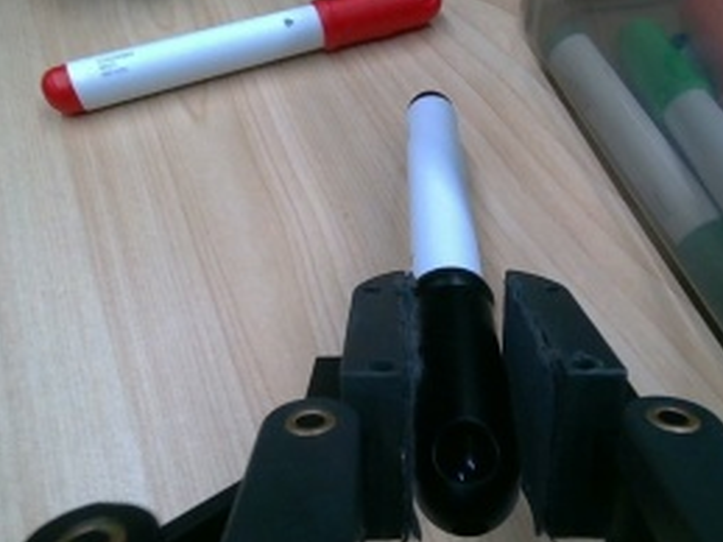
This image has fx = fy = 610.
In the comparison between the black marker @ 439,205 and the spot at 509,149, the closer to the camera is the black marker @ 439,205.
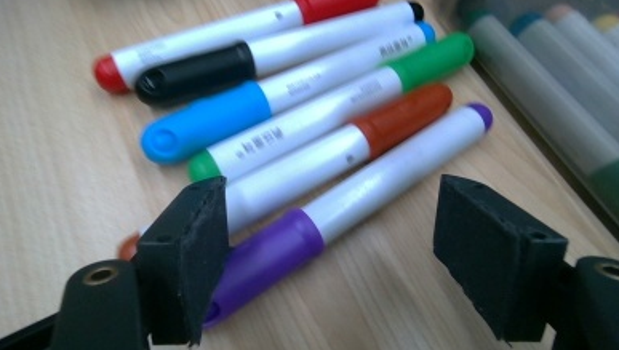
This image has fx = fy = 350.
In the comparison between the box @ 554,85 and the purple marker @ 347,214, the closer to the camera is the purple marker.
